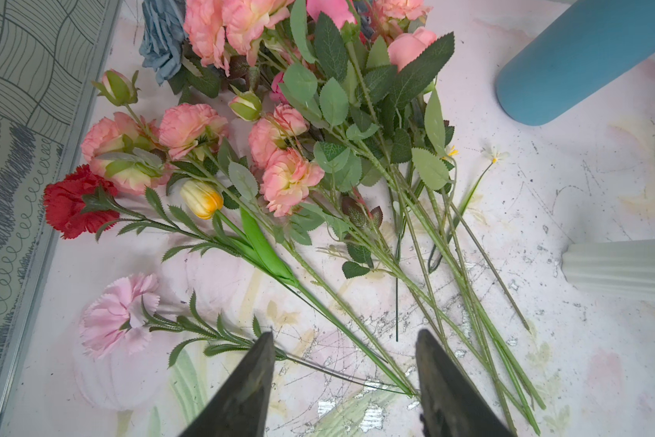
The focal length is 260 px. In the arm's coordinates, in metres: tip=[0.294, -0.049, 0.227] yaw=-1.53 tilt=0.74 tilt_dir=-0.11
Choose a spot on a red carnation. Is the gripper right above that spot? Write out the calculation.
Red carnation: at (74, 201)
Where the gripper would land: (321, 295)
Gap right in the picture ≈ -0.235 m
Gap up in the picture ≈ 0.086 m
Picture right, in the arm's axes = (cos(yaw), sin(yaw)) = (cos(-1.53), sin(-1.53)) = (0.041, -0.999)
Picture up, in the arm's axes = (-sin(yaw), cos(yaw)) = (0.999, 0.041)
Move = gap right × picture right + gap up × picture up = -0.235 × (0.041, -0.999) + 0.086 × (0.999, 0.041) = (0.076, 0.238) m
New position = tip + move = (0.294, -0.049) + (0.076, 0.238) = (0.370, 0.189) m
Distance to move = √(0.076² + 0.238²) = 0.250 m
Lined up (within 0.02 m)? 0.250 ≥ 0.02, so no
